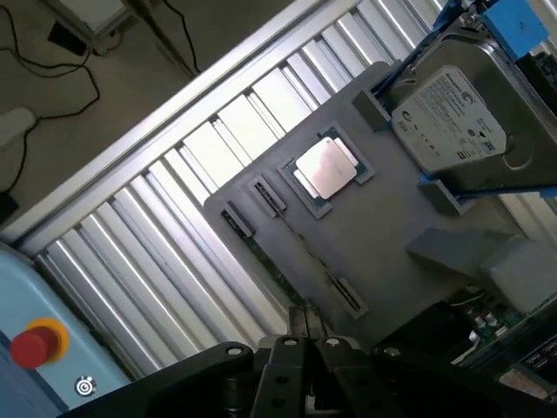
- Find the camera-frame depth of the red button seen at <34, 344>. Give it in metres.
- Approximately 0.256 metres.
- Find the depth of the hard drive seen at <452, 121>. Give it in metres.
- Approximately 0.213 metres.
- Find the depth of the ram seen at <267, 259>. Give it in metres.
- Approximately 0.297 metres.
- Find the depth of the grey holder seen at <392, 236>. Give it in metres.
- Approximately 0.305 metres.
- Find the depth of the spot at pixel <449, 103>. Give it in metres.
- Approximately 0.204 metres.
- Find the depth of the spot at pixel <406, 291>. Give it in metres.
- Approximately 0.305 metres.
